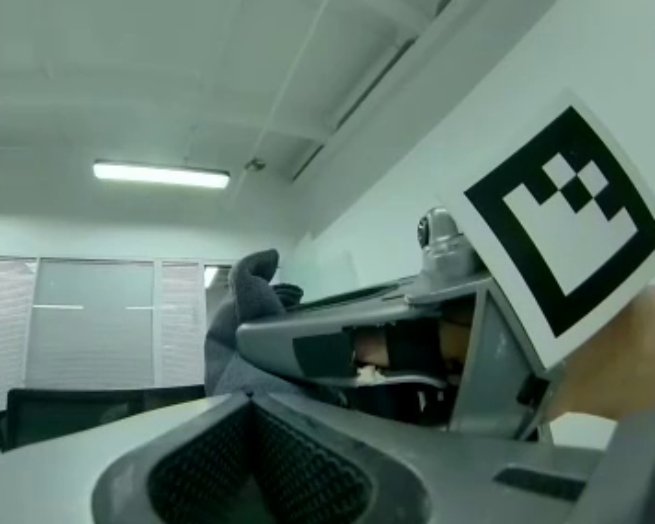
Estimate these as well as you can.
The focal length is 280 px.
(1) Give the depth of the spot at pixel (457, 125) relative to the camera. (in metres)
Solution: Roughly 1.753 m.
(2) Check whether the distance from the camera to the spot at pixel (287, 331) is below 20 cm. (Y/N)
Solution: Y.
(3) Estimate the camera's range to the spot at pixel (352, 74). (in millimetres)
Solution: Roughly 2511 mm.
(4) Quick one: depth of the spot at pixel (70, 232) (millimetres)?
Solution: Roughly 1952 mm.
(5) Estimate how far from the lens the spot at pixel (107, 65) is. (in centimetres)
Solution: Roughly 152.5 cm.
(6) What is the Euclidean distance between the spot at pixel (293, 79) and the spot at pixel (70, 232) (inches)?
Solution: Roughly 106.6 in.
